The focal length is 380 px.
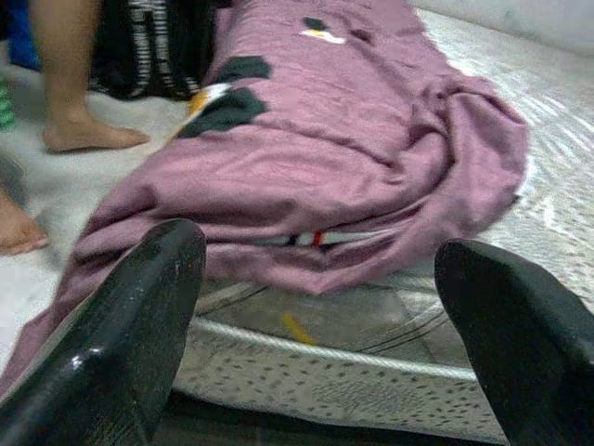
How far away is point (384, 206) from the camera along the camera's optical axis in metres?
0.252

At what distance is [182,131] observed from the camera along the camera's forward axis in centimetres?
37.0

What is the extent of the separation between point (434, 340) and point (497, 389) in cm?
23.7

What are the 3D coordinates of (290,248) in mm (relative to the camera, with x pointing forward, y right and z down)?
(257, -6, 18)

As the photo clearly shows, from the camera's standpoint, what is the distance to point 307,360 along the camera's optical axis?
1.000ft

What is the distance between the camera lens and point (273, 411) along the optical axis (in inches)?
14.73

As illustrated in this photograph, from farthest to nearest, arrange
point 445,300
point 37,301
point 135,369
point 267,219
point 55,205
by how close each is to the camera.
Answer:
point 55,205
point 37,301
point 267,219
point 445,300
point 135,369

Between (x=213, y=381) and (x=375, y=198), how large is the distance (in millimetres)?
217

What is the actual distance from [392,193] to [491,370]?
18.4 centimetres

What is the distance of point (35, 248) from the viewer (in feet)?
2.415

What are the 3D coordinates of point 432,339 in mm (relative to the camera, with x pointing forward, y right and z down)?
(294, 104, 92)

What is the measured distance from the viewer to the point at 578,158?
592mm

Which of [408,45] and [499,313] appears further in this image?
[408,45]

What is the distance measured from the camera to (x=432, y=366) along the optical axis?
1.003 ft

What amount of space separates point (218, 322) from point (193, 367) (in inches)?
2.54

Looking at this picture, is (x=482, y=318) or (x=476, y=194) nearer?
(x=482, y=318)

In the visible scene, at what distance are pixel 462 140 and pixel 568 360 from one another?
10.06 inches

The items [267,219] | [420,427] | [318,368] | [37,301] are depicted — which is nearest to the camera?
[267,219]

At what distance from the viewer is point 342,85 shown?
50.2cm

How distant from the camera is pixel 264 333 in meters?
0.292

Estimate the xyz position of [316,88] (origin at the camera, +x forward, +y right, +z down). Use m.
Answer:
(0.475, 0.022, -0.169)

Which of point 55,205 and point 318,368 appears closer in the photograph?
point 318,368

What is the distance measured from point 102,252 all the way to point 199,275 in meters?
0.196
